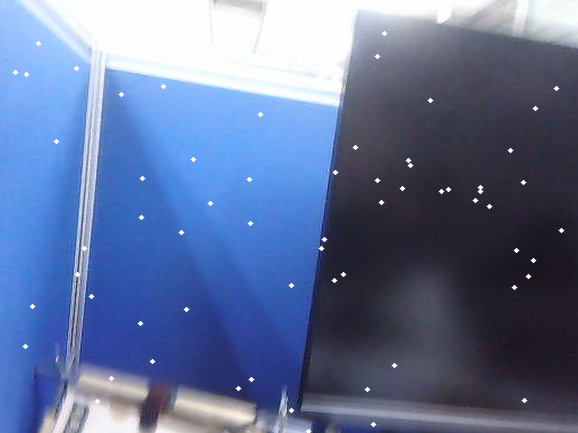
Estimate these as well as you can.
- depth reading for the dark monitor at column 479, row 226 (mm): 469
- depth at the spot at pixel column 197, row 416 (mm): 420
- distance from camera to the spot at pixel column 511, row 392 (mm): 489
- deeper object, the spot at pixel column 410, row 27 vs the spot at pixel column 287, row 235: spot at pixel column 287, row 235
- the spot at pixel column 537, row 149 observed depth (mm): 469
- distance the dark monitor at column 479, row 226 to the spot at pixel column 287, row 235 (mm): 217
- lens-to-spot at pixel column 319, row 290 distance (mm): 459
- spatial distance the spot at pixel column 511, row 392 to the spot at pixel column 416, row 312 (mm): 126
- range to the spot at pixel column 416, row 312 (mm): 470
